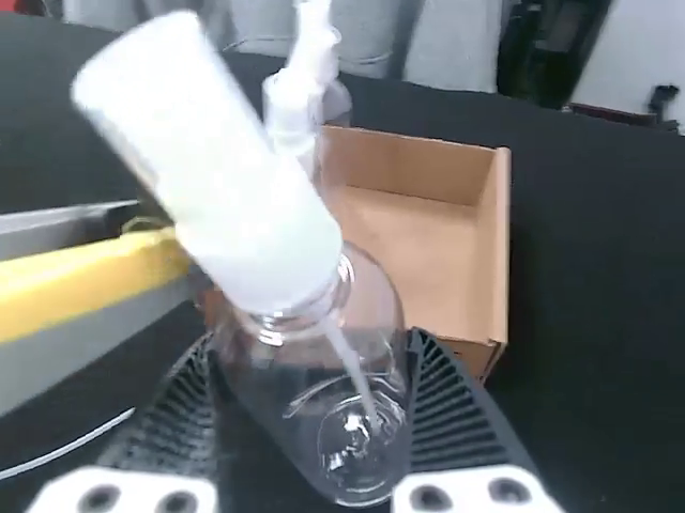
Q: Judging by depth only, is the point at (157,134) nearer to the viewer than the cardboard box at (428,229)?
A. Yes B. No
A: A
Q: Which one is more in the foreground, the point at (420,278) or the point at (274,382)?
A. the point at (274,382) B. the point at (420,278)
A: A
Q: Tell me the distance from the camera to the point at (441,86).
A. 26.3 centimetres B. 53.5 centimetres C. 108.7 centimetres D. 220.8 centimetres
A: B
Q: Checking: how far is the point at (668,82) from the cardboard box at (428,229)?
A. 221.0 centimetres B. 101.9 centimetres
A: B
Q: Say how far the point at (157,134) is from the point at (395,226).
A. 26.6 centimetres B. 127.6 centimetres C. 279.4 centimetres D. 58.3 centimetres
A: A
Q: What is the distance between the point at (441,86) and the point at (543,328), measured point to point?
A. 34.5 centimetres B. 22.1 centimetres
A: A
